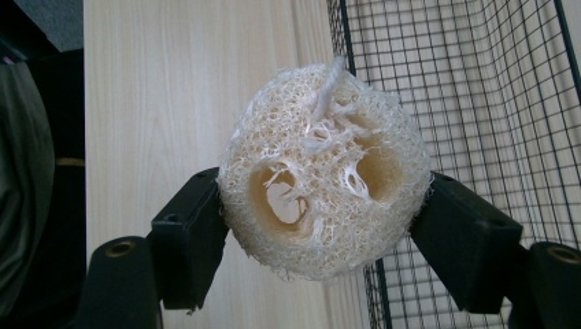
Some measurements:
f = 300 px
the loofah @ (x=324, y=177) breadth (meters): 0.050
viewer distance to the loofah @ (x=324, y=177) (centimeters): 7.2
